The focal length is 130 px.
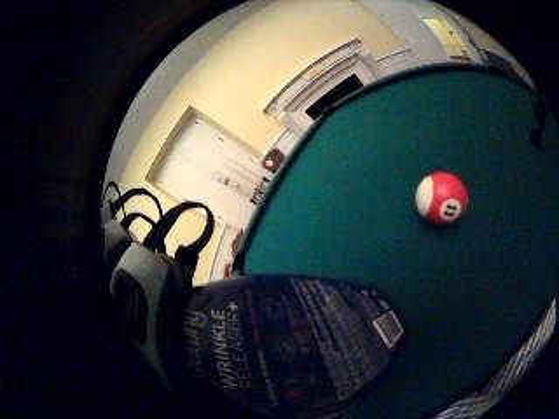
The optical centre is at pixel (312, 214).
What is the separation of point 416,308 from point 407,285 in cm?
2.8

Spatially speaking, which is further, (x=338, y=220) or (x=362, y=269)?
(x=338, y=220)

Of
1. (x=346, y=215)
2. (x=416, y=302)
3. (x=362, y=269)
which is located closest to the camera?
(x=416, y=302)

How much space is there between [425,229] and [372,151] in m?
0.193

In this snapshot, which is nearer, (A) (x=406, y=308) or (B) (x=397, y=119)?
(A) (x=406, y=308)

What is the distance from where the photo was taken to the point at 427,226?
12.5cm

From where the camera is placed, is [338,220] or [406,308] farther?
[338,220]

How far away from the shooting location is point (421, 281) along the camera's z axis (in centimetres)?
10.4

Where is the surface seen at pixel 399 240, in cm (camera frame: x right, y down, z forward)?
(10.7, 3.2, 14.4)

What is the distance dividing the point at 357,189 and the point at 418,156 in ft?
0.403

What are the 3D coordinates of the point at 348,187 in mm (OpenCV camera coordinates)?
(69, -52, 251)

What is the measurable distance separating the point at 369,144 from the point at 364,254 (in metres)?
0.239

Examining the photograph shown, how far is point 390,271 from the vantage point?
135mm

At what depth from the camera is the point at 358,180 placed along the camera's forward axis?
0.786 feet

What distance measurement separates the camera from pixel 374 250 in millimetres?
162

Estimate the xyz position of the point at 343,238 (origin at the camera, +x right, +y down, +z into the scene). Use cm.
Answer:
(4.9, 3.9, 20.7)

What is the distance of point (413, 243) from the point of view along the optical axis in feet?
0.425

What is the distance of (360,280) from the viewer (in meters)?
0.155

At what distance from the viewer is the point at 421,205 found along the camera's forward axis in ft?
0.364

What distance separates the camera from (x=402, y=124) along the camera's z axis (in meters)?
0.211

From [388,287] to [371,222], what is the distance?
93 millimetres

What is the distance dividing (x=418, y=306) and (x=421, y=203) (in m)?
0.110

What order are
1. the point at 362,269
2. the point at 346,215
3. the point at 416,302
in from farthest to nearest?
the point at 346,215, the point at 362,269, the point at 416,302
